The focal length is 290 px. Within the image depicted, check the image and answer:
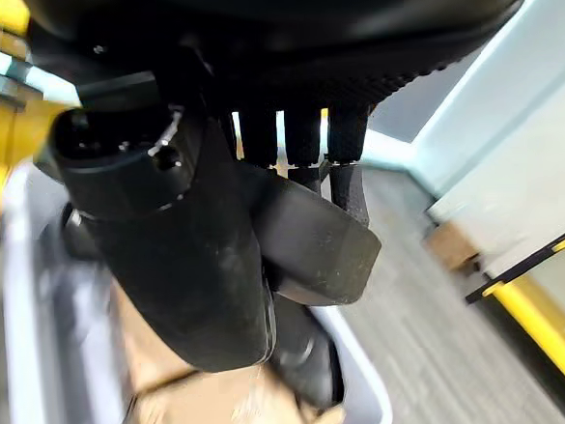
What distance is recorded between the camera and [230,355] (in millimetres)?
88

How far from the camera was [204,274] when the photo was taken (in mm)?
66

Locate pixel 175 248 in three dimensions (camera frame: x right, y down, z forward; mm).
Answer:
(-22, 8, 60)

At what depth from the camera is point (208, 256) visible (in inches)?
2.50

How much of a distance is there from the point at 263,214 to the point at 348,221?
0.030m

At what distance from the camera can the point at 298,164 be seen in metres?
0.137

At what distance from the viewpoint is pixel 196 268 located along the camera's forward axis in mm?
64

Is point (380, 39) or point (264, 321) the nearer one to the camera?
point (380, 39)

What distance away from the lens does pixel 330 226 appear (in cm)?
9.1

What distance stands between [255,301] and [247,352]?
0.020 metres

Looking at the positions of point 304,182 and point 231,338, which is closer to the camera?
point 231,338

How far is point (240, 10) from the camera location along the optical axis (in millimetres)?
43

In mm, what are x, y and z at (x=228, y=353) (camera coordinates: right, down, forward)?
(-16, 42, 86)

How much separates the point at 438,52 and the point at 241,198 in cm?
4.8

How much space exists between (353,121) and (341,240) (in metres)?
0.048

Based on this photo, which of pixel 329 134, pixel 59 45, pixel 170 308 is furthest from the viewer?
pixel 329 134

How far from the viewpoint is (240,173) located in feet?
0.265

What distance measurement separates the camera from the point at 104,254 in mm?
61

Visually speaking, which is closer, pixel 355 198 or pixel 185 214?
pixel 185 214

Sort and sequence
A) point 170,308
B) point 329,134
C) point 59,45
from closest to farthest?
1. point 59,45
2. point 170,308
3. point 329,134

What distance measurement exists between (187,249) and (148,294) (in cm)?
1.7

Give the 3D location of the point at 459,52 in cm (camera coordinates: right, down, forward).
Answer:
(3.2, -2.9, 5.4)
